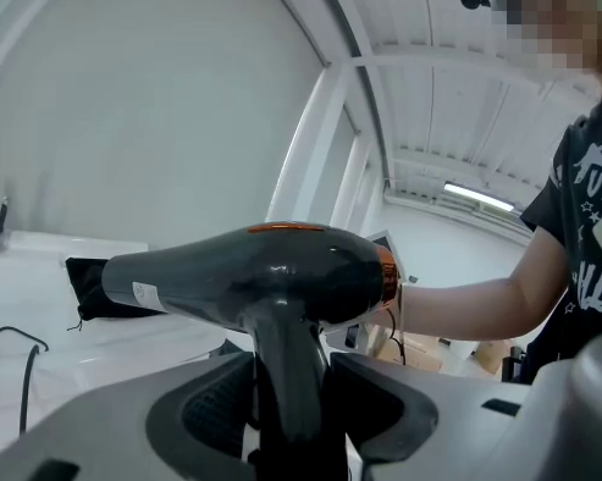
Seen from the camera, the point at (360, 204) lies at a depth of 293.0 cm.
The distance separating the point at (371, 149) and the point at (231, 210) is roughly 247.7 cm.
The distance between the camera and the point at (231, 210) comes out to 101.2 cm.
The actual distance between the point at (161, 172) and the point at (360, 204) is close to 277.3 cm.
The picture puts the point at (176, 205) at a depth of 73.1 cm.
